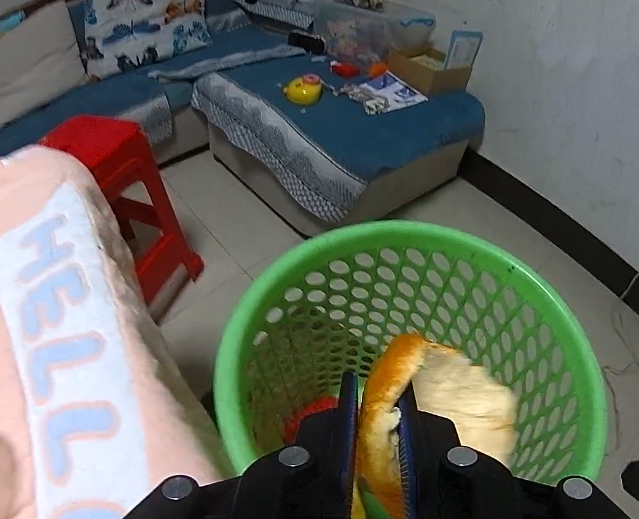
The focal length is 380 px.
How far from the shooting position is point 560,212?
1.199 m

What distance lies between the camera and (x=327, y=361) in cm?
38.6

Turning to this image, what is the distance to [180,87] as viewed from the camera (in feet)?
4.010

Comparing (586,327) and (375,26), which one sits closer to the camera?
(586,327)

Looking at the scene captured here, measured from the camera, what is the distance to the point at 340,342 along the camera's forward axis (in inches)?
14.92

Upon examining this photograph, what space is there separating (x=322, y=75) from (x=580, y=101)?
35.06 inches

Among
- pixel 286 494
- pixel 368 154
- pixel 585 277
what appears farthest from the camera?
pixel 585 277

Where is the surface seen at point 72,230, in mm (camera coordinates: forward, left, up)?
(251, 196, 27)

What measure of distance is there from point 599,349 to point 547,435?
40.63 inches

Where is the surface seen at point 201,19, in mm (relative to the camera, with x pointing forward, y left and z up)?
(1513, 612, 1164)

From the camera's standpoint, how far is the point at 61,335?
0.619 ft

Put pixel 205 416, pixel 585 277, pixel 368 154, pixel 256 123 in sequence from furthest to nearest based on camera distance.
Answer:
pixel 585 277 > pixel 256 123 > pixel 368 154 > pixel 205 416

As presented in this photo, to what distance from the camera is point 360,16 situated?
118.5cm

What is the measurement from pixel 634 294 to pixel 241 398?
4.841 feet

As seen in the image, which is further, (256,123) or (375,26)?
(375,26)

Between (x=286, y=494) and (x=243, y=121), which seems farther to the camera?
(x=243, y=121)

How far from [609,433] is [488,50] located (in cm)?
135.1

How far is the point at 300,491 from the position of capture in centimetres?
6.9

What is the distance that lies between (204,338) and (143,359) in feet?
2.580

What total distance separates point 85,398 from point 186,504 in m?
0.146

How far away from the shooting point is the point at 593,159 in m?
1.013

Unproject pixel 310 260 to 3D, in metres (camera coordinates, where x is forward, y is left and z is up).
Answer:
(0.284, 0.007, -0.001)

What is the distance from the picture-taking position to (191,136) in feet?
4.532
